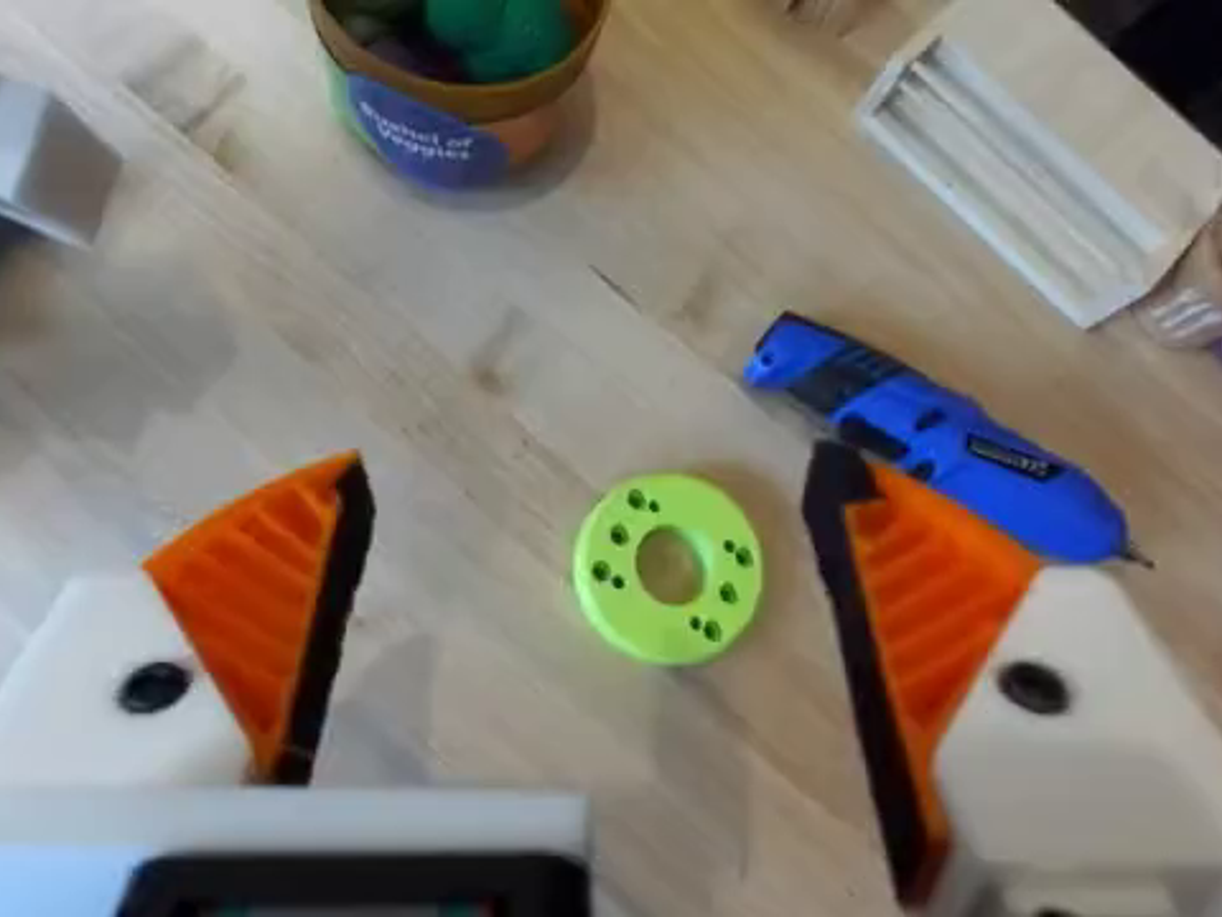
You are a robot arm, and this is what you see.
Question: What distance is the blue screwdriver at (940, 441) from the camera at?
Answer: About 45 cm.

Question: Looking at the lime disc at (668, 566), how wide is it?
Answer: About 9 cm.

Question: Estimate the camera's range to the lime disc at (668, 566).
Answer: About 44 cm.

